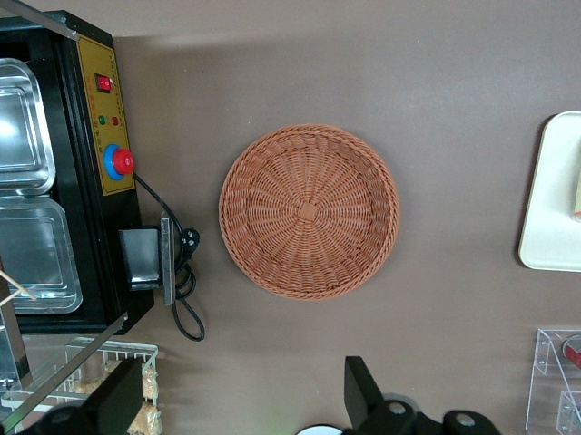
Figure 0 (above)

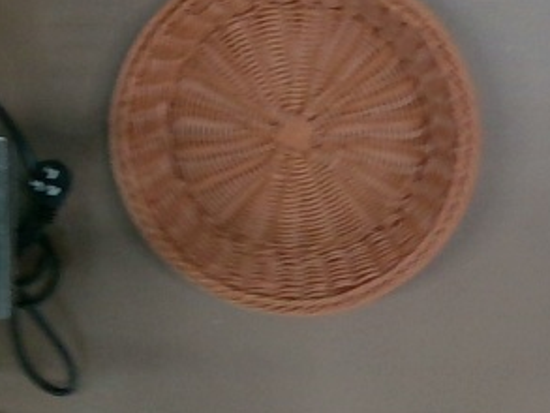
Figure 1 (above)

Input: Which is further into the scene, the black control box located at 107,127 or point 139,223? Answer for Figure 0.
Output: point 139,223
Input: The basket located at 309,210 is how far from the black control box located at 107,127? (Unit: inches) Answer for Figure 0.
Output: about 13.6 inches
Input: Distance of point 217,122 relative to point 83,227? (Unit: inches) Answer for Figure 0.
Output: about 10.4 inches
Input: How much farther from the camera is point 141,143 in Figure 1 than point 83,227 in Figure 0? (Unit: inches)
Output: 3.6 inches
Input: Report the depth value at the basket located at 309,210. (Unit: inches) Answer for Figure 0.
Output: about 24.0 inches
